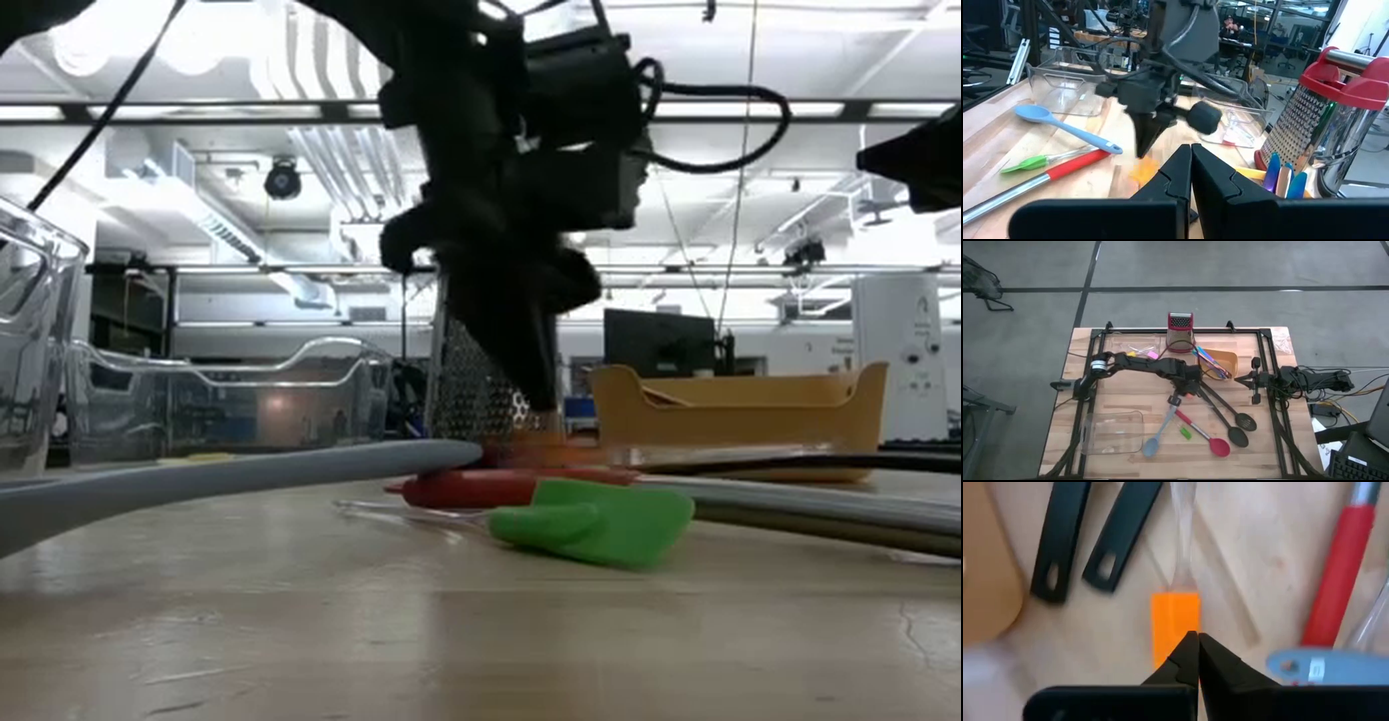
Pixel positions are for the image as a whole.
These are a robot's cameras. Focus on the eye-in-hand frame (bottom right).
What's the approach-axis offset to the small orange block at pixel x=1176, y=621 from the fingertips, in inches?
About 1.0 in
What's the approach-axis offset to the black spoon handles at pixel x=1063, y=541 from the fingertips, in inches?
About 2.2 in
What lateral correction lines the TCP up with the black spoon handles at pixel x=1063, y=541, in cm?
Left: 8.9 cm
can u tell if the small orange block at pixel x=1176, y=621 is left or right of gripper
Left
